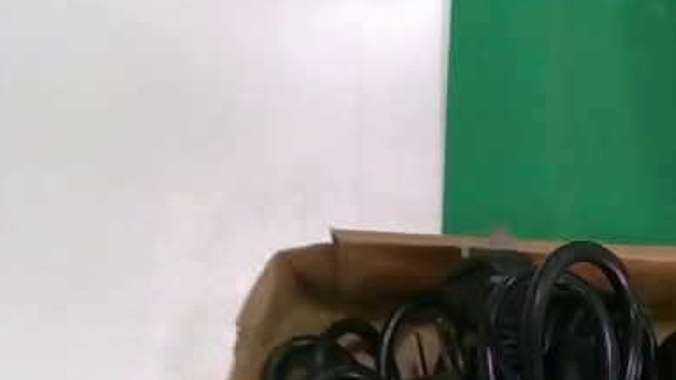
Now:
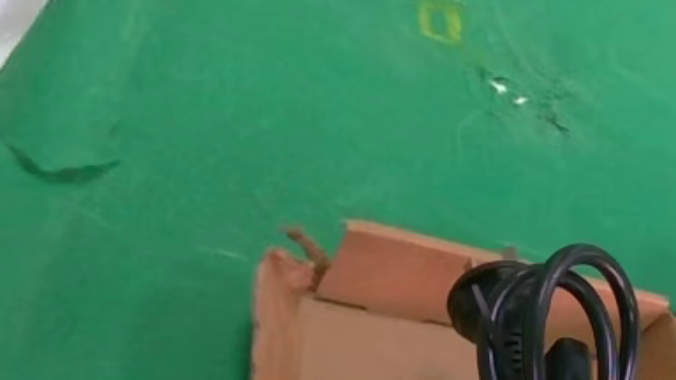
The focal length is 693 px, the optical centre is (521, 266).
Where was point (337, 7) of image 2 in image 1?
out of view
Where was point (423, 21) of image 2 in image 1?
out of view
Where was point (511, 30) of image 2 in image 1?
out of view
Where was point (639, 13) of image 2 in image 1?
out of view
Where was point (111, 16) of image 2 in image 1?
out of view
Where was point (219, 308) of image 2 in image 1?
out of view
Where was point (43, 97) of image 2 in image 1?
out of view
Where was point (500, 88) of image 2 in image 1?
out of view
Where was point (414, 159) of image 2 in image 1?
out of view
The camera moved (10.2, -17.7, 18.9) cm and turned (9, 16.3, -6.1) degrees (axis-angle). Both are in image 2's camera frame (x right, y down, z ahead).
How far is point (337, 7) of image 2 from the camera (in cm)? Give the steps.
Same point in image 1: out of view, so can't triangulate
Depth ≈ 43.0 cm
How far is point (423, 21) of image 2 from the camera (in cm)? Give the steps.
Same point in image 1: out of view, so can't triangulate
Depth ≈ 46.7 cm
